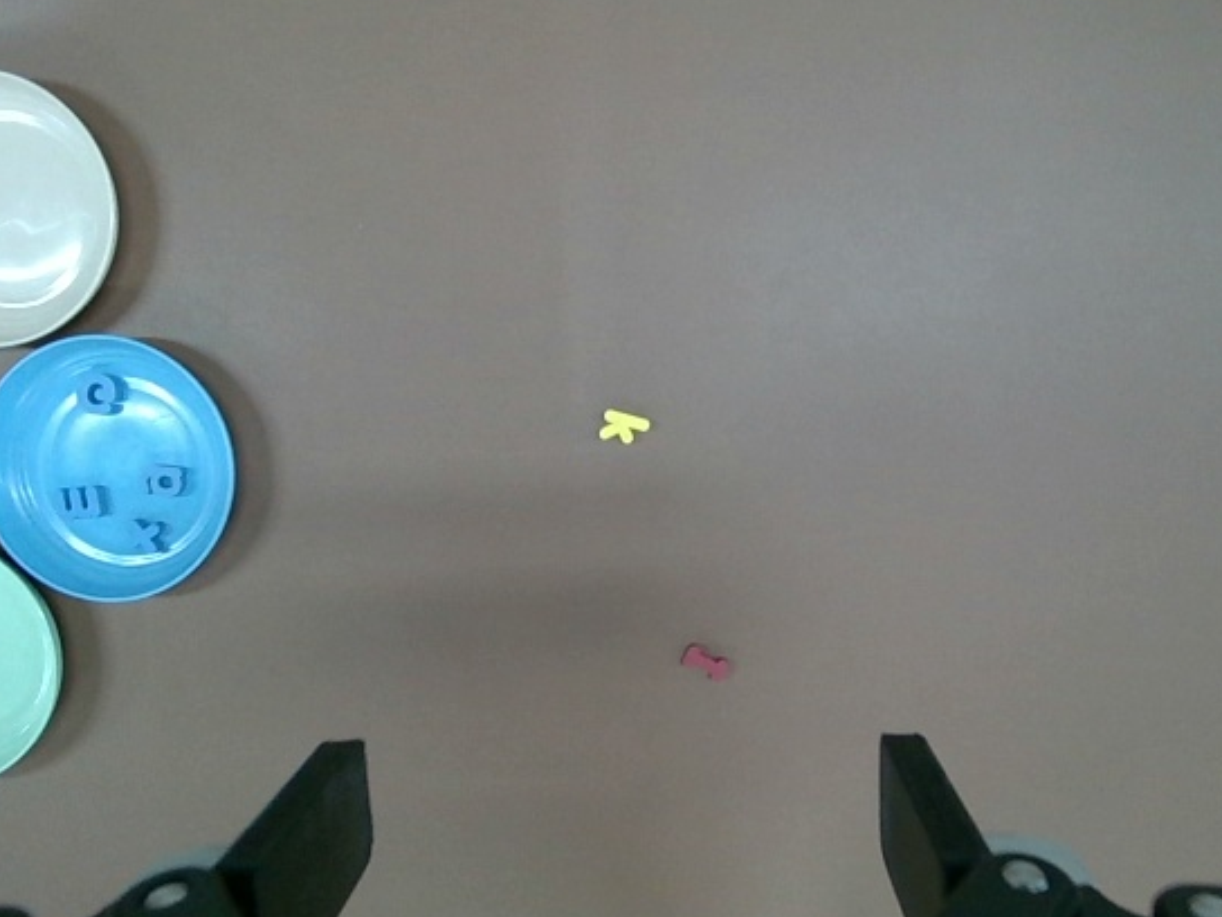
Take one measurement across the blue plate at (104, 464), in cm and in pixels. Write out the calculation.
True span ≈ 19.9 cm
Opposite edges: (105, 336), (105, 601)
Apparent span = 601 − 336 = 265 px
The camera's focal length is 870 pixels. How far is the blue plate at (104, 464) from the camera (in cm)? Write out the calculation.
Distance = focal length × true span ÷ apparent span = 870 × 19.9 ÷ 265 = 65.3 cm
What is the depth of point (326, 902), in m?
0.131
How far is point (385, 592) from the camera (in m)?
0.659
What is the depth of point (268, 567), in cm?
66.3
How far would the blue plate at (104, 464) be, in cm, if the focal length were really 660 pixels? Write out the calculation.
Distance = focal length × true span ÷ apparent span = 660 × 19.9 ÷ 265 = 49.6 cm
